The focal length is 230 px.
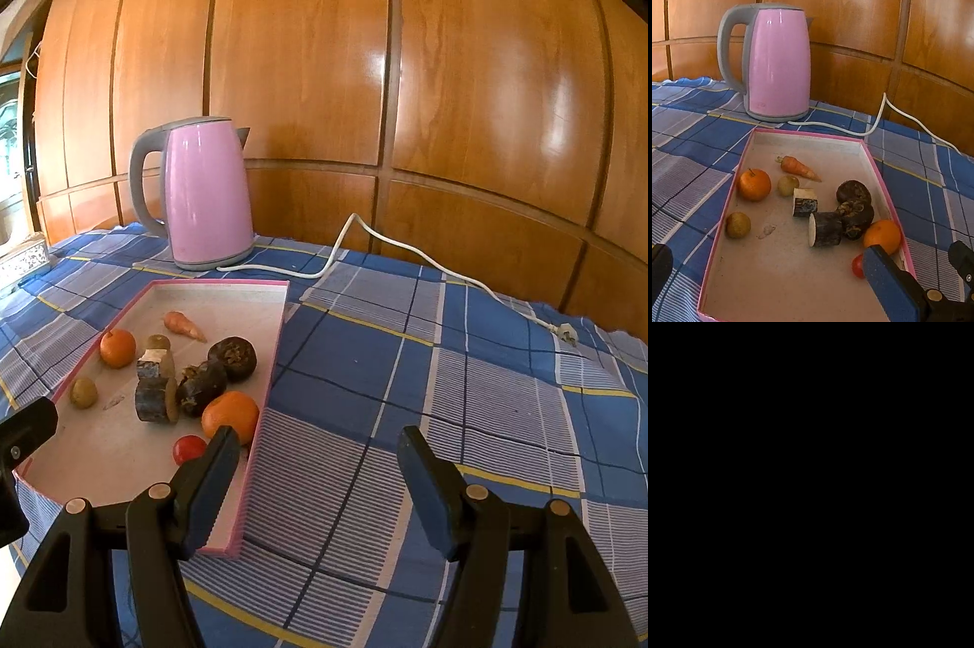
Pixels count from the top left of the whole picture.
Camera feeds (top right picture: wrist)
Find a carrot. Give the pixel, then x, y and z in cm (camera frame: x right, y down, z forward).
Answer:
(798, 168), at (-2.0, 1.1, 31.2)

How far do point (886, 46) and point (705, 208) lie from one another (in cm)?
52.4

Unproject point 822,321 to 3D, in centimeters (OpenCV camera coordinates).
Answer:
(1.5, 13.4, 15.9)

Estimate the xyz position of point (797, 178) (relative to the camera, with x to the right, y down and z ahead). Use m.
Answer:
(-0.019, 0.022, 0.281)

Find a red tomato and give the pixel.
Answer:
(858, 266)

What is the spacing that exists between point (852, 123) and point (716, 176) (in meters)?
0.324

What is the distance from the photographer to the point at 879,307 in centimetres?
17.6

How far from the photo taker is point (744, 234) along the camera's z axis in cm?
20.6

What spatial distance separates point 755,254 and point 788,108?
314 millimetres

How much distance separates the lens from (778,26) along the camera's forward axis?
365 mm

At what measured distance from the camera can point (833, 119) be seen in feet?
1.664

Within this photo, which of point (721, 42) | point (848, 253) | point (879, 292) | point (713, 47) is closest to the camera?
point (879, 292)

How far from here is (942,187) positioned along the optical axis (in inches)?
14.78

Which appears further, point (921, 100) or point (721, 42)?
point (921, 100)

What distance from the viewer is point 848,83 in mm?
568

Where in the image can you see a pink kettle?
(778, 60)

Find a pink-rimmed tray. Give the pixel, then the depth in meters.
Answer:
[787,287], 0.181 meters

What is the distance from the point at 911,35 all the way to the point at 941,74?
0.119 m

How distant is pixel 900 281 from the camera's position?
0.251ft

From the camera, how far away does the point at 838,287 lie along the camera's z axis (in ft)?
0.621

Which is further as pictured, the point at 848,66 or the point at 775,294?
the point at 848,66
